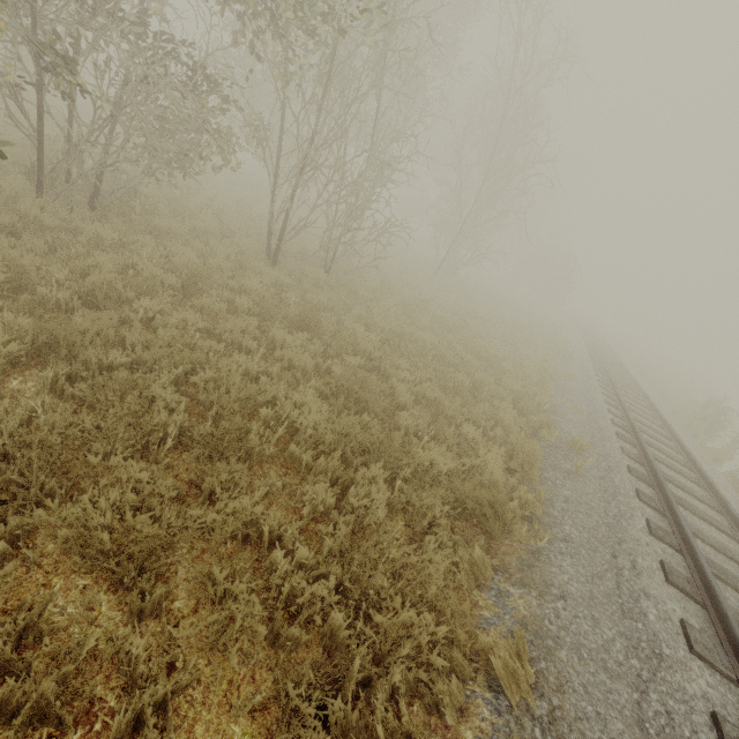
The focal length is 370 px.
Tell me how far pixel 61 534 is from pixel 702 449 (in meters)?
17.8

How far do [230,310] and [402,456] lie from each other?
14.9ft

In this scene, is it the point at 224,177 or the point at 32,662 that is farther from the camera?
the point at 224,177

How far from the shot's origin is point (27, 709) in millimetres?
1851

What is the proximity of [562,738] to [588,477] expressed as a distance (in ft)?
15.4

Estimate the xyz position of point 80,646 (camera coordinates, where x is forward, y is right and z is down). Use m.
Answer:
(2.19, -1.71, 1.64)

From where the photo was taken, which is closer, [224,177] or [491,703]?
[491,703]

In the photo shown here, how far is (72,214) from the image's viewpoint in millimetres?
7188

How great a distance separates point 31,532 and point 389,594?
9.26 ft

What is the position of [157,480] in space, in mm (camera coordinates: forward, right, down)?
(3105, -1781, 936)

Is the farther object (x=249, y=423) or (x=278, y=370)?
(x=278, y=370)

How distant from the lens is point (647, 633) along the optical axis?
3.71m

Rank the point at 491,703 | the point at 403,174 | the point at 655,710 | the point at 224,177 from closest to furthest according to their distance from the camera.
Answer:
the point at 491,703 → the point at 655,710 → the point at 224,177 → the point at 403,174

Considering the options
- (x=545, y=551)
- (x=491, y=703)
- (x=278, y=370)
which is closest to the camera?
(x=491, y=703)

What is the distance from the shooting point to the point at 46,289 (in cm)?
496

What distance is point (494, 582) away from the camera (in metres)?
3.90

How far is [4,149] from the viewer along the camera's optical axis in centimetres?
852

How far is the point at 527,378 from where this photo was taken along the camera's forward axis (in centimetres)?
1074

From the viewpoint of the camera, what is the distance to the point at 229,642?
8.30ft

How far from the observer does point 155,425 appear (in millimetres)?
3820

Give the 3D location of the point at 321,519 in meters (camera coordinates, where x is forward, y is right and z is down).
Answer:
(3.99, -0.52, 1.61)
